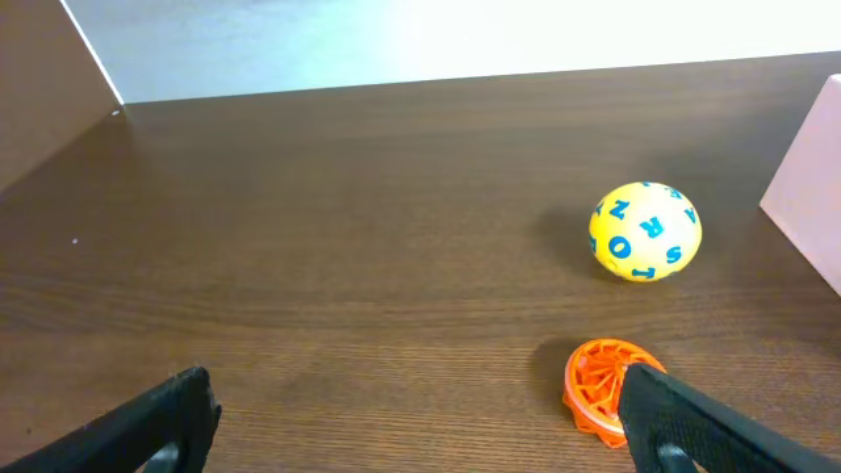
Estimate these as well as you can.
If I slice the image with a vertical cut through the gripper, which piece, right or left, would not contain the yellow ball?
Answer:
Left.
For the orange toy to be kept by the crop, which half of the frame should be trimmed off, right or left?
Answer:
Left.
Turn this picture through a full turn: is the yellow ball then on the right or left of it?
Answer:
Right.
If a perception system reported the orange toy's side relative to the gripper in the camera view without error, which side would it report, right or left?
Answer:
Right.
